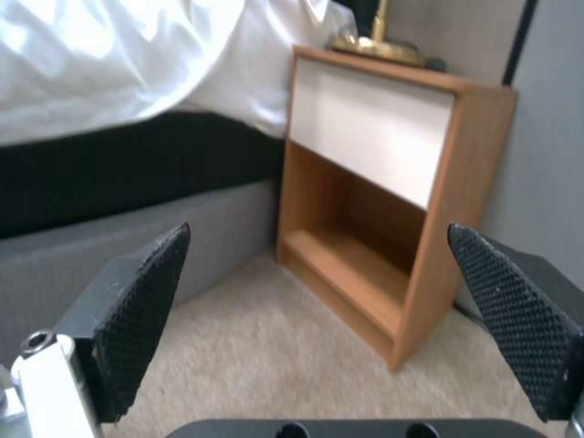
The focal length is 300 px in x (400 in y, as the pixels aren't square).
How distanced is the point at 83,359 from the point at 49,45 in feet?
1.368

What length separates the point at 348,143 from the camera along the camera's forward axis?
1.923ft

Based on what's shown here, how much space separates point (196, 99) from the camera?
1.801 feet

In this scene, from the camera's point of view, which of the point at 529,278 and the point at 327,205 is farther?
the point at 327,205

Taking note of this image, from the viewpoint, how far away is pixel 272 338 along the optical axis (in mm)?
654

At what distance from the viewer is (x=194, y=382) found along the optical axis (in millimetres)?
553

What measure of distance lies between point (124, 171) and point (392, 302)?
59.0 cm

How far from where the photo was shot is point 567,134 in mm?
578

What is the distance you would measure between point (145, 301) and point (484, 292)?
111mm

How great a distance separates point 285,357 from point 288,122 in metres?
0.402

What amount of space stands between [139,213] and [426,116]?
52.7 cm

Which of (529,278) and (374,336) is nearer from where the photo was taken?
(529,278)

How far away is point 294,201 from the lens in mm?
821

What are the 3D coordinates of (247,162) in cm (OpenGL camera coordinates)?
(-10.6, 10.1, -71.8)

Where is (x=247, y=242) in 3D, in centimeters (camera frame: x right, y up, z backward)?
(-11.7, -4.8, -79.3)

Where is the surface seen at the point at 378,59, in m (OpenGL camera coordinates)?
(0.177, 0.242, -0.599)

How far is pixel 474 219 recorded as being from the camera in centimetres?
66.2

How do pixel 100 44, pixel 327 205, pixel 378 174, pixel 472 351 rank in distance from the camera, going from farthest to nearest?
1. pixel 327 205
2. pixel 472 351
3. pixel 378 174
4. pixel 100 44

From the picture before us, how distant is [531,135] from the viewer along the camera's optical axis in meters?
0.619

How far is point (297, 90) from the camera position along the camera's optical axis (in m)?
0.669

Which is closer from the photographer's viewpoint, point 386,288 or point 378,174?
point 378,174

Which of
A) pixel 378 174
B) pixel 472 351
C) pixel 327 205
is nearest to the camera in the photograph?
pixel 378 174

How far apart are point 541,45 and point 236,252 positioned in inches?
29.19
